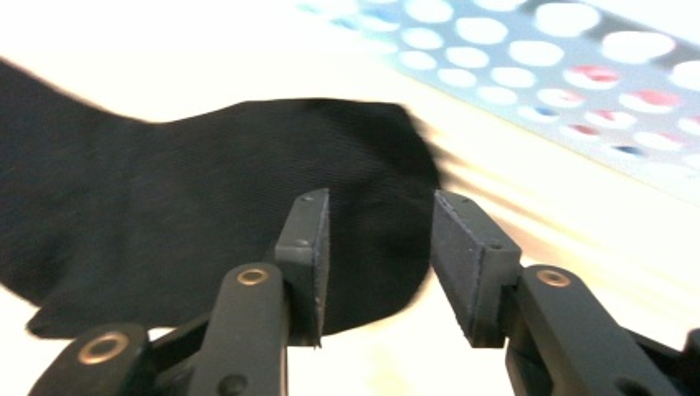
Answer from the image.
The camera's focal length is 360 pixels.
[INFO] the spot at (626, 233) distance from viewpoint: 13.6 cm
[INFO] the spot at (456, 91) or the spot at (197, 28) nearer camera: the spot at (456, 91)
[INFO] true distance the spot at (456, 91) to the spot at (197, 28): 11.7 cm
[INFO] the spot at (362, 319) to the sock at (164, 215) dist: 9.5 cm
